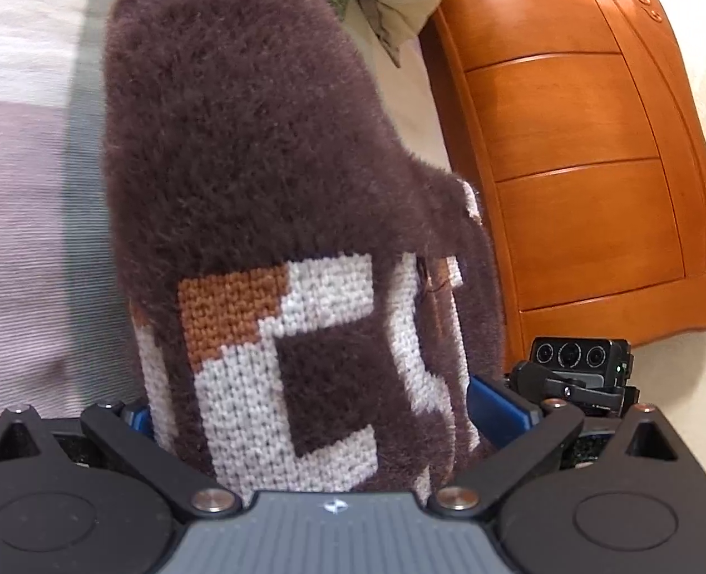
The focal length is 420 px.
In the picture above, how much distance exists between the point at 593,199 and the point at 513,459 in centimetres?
72.5

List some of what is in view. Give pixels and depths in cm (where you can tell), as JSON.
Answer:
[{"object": "orange wooden headboard", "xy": [578, 128], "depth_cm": 64.9}, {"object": "fuzzy dark brown sweater", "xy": [251, 138]}]

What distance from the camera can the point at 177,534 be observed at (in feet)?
0.171

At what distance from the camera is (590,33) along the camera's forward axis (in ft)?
2.078

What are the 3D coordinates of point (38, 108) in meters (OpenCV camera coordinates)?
(-0.124, -0.071, 0.118)

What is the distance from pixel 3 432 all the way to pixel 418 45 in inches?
31.78

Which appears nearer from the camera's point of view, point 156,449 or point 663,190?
point 156,449

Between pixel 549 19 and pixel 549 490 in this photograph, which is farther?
pixel 549 19

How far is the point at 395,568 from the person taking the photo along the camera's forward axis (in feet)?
0.156

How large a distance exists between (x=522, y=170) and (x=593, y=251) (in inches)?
7.62

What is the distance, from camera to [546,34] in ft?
2.160

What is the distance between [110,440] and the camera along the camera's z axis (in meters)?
0.072

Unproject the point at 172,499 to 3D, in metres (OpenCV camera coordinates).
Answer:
(-0.030, 0.037, 0.059)

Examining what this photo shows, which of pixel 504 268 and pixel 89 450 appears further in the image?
pixel 504 268

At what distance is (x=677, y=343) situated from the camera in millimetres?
685

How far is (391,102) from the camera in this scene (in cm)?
46.0

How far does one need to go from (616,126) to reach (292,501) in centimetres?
83.6

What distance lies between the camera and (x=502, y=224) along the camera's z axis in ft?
2.290
